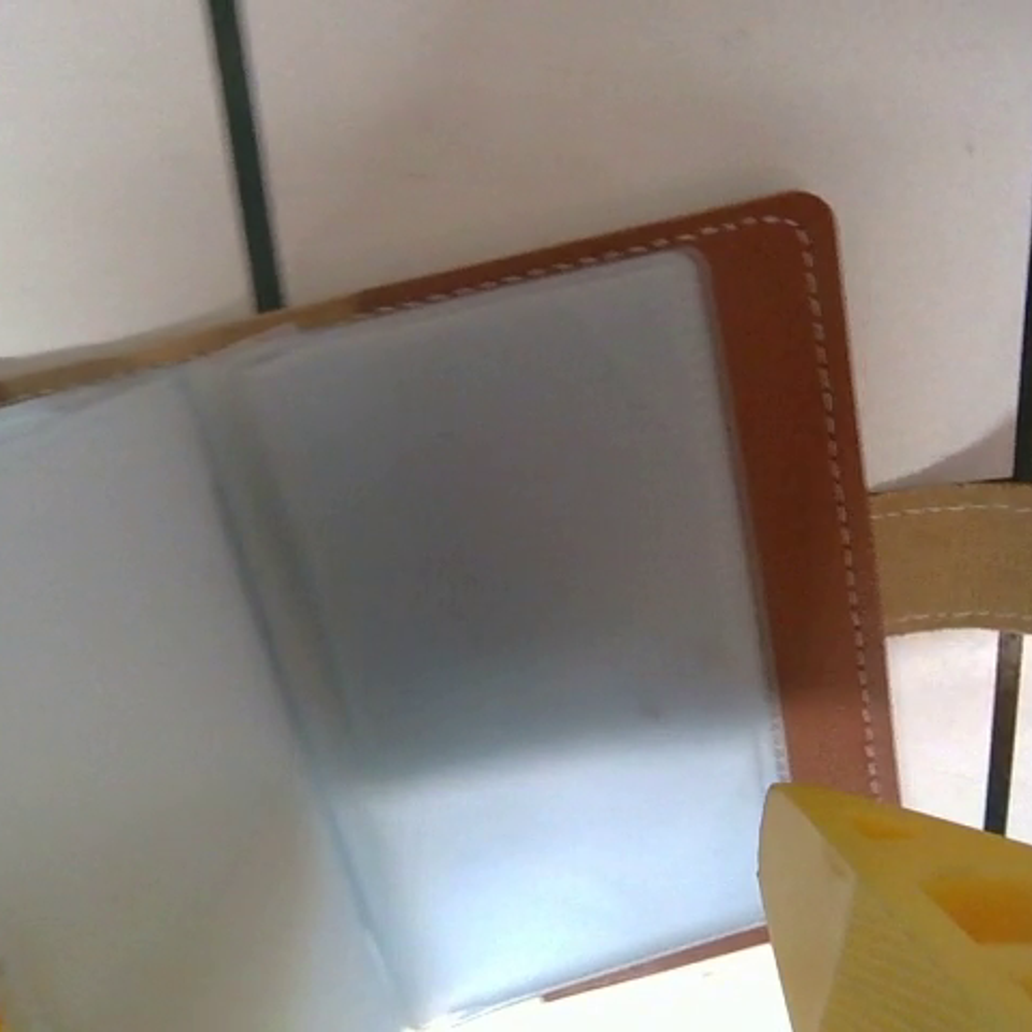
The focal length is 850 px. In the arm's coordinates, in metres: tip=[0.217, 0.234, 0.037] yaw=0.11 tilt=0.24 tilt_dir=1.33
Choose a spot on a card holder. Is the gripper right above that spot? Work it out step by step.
Card holder: at (459, 646)
Spot straight below the gripper: (507, 768)
Gap right in the image ≈ -0.006 m
Gap up in the image ≈ 0.019 m
Image right, in the arm's axes = (cos(yaw), sin(yaw)) = (cos(0.11), sin(0.11)) = (0.994, 0.110)
Image up, in the arm's axes = (-sin(yaw), cos(yaw)) = (-0.110, 0.994)
Move = gap right × image right + gap up × image up = -0.006 × (0.994, 0.110) + 0.019 × (-0.110, 0.994) = (-0.008, 0.018) m
New position = tip + move = (0.217, 0.234) + (-0.008, 0.018) = (0.209, 0.252) m
Length of the move = √((-0.008)² + 0.018²) = 0.01970 m
Lined up (within 0.02 m)? 0.01970 < 0.02, so yes
